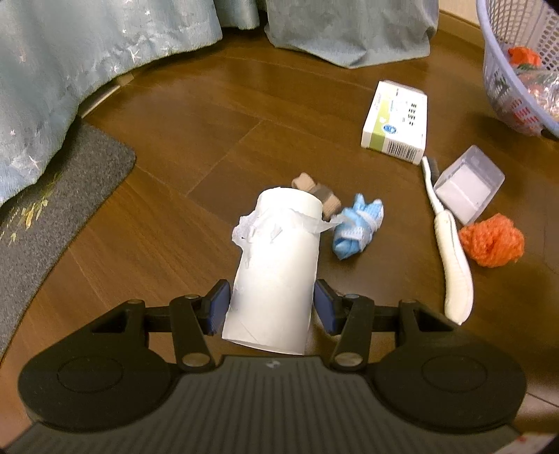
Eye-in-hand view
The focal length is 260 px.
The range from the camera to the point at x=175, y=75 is 421 millimetres.
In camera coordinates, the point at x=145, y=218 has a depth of 264 millimetres.
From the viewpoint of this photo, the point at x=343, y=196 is 244 millimetres away.
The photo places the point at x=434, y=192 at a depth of 228 millimetres.
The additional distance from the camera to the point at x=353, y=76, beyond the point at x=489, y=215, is 136 millimetres.
